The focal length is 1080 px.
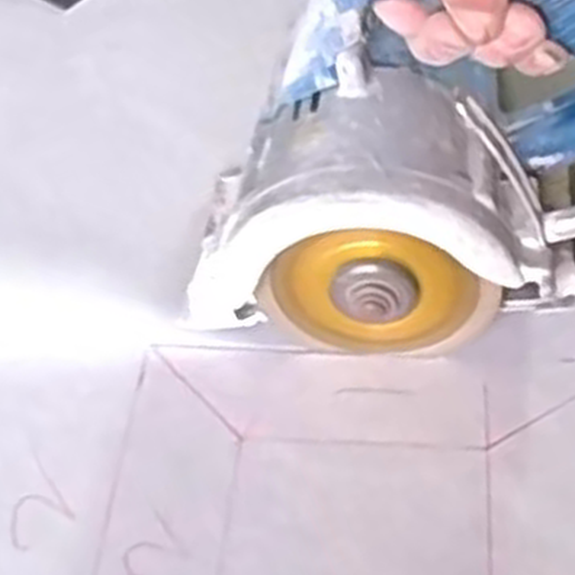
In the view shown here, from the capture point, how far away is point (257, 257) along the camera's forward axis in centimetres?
41.1

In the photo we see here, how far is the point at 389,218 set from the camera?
39.0 centimetres

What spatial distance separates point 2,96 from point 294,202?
27.4 centimetres

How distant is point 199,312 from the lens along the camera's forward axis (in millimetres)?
463

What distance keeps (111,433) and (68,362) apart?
0.043m

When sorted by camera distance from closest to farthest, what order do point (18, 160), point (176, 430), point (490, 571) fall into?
point (490, 571)
point (176, 430)
point (18, 160)

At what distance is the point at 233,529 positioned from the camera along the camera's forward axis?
0.417 meters

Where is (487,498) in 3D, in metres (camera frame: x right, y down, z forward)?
(0.077, 0.082, 0.416)

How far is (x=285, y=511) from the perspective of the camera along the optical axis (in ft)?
1.380

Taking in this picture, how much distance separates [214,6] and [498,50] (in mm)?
292

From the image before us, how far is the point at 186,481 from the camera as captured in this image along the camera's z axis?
1.427 ft

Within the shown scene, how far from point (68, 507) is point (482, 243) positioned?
0.193 metres

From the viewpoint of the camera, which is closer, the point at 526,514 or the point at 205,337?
the point at 526,514

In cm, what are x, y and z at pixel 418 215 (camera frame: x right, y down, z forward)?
(4.7, -2.6, 38.8)

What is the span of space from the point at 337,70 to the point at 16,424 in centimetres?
19.8

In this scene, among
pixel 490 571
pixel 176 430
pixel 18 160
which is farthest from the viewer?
pixel 18 160

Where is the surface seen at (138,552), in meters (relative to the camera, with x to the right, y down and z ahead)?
(-0.056, 0.101, 0.416)

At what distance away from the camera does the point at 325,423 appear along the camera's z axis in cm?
44.8

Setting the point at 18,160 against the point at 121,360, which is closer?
the point at 121,360

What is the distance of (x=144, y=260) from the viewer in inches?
20.24

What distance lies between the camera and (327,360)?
1.534 ft

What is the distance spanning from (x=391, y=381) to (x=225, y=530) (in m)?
0.096

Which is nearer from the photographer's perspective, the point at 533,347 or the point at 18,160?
the point at 533,347
